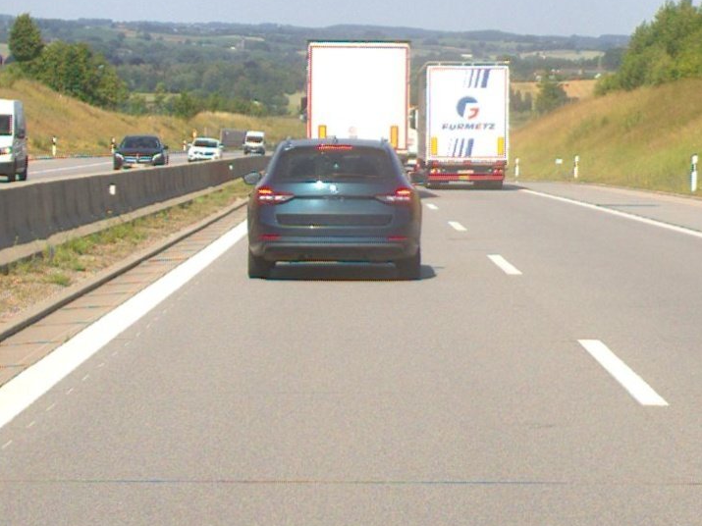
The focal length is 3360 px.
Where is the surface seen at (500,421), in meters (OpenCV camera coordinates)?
(0.78, 0.82, 17.64)

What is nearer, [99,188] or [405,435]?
[405,435]

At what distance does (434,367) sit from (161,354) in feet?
7.64

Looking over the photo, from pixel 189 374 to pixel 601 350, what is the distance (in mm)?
3731

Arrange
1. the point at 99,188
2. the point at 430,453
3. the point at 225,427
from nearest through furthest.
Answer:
the point at 430,453 → the point at 225,427 → the point at 99,188

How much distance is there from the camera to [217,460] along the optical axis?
15.5 metres

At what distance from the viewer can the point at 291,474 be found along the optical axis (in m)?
15.0

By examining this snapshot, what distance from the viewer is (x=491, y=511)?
13.5 meters

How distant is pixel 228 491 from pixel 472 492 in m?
1.04

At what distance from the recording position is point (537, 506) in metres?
13.8

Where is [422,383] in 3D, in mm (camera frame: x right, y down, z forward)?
(424, 709, 20014)

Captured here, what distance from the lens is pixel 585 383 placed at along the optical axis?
20124 millimetres

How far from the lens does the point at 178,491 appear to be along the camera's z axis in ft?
46.5

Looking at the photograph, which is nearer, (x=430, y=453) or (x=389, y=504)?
(x=389, y=504)

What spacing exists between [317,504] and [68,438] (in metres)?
2.90

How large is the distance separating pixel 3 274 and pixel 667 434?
13049 mm

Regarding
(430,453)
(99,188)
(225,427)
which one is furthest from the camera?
(99,188)

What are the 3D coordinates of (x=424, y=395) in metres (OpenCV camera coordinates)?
(0.42, 0.75, 19.20)

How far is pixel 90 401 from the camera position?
18.8m

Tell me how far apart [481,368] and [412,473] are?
6.59m

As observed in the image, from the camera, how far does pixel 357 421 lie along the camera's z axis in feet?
57.6

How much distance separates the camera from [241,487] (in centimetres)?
1439
